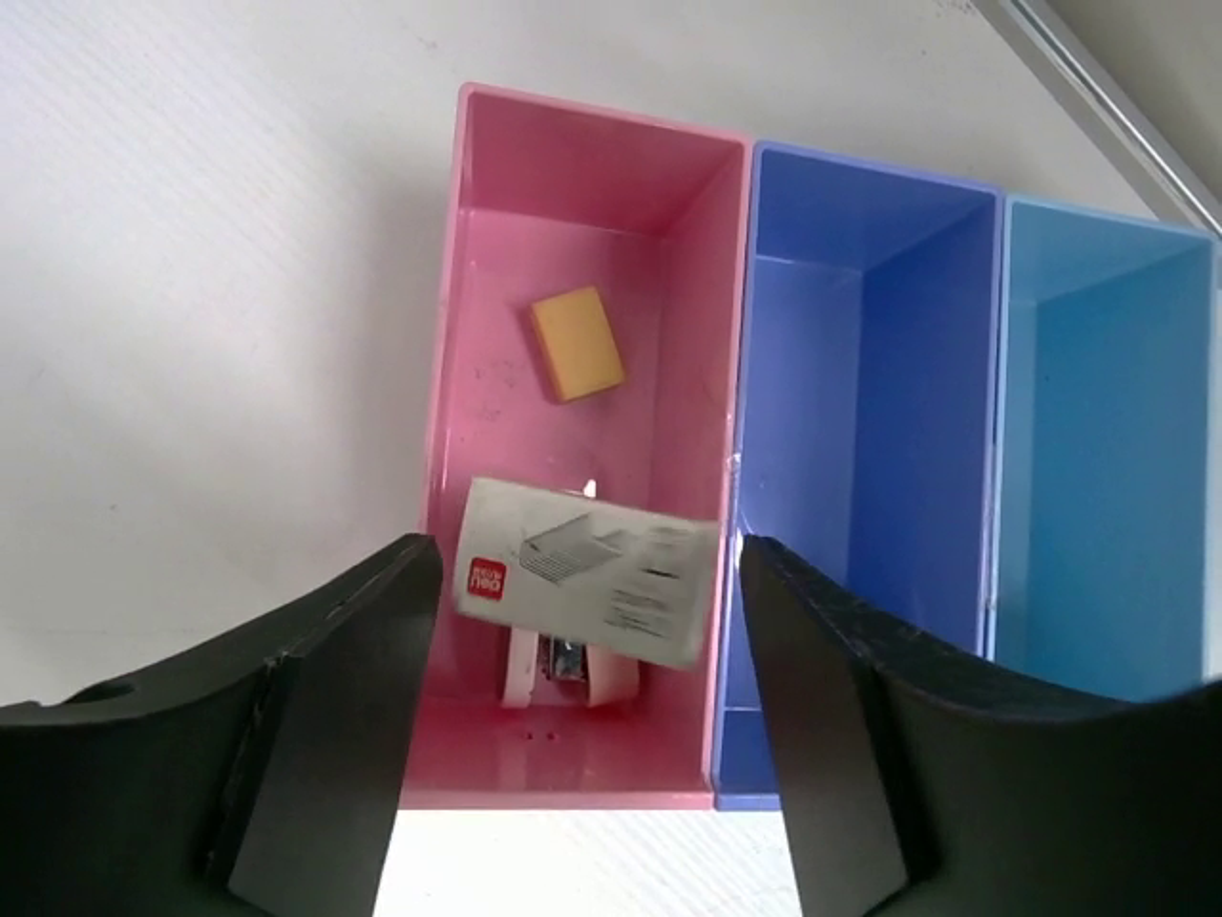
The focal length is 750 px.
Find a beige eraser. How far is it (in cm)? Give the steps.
Location: (569, 323)
Opposite edges: (562, 294), (593, 392)
Size in the image = √((593 − 562)² + (392 − 294)²) = 103 px
Physical size ≈ 3.2 cm
Depth = focal length × physical size ÷ size in the image = 750 × 3.2 ÷ 103 = 23.3 cm
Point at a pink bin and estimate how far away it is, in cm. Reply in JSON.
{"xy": [569, 195], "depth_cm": 22.8}
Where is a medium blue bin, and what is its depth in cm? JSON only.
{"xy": [867, 371], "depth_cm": 26.1}
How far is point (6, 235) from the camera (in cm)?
22.2
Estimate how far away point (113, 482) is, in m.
0.223
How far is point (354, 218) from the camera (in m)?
0.239
